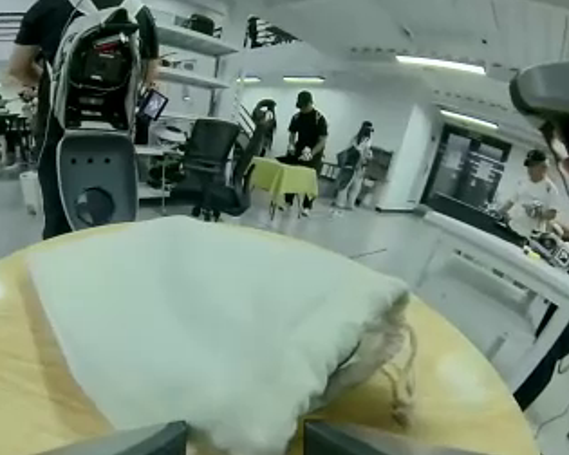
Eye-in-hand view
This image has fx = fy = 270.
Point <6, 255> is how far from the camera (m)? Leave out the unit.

1.34

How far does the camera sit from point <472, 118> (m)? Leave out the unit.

5.64

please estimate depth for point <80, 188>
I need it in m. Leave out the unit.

0.91

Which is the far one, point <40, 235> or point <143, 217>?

point <143, 217>

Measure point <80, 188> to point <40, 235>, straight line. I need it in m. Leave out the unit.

1.40

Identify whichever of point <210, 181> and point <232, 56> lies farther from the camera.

point <232, 56>

